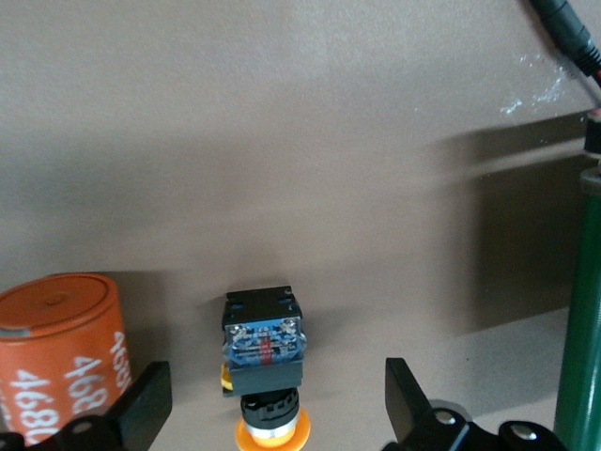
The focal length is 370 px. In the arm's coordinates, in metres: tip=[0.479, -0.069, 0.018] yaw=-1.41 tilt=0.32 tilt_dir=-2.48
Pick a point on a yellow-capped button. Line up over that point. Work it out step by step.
Yellow-capped button: at (265, 361)
Spot straight below the gripper: (280, 364)
Gap right in the picture: about -0.007 m
Gap up in the picture: about 0.003 m
Picture right, in the arm's axes = (cos(yaw), sin(yaw)) = (cos(-1.41), sin(-1.41)) = (0.160, -0.987)
Picture up, in the arm's axes = (-sin(yaw), cos(yaw)) = (0.987, 0.160)
Move = gap right * picture right + gap up * picture up = -0.007 * (0.160, -0.987) + 0.003 * (0.987, 0.160) = (0.002, 0.007) m
New position = tip + move = (0.479, -0.069) + (0.002, 0.007) = (0.481, -0.062) m
Distance to move = sqrt(0.002^2 + 0.007^2) = 0.007 m
Lined up to begin with (within 0.02 m)? 0.007 < 0.02, so yes
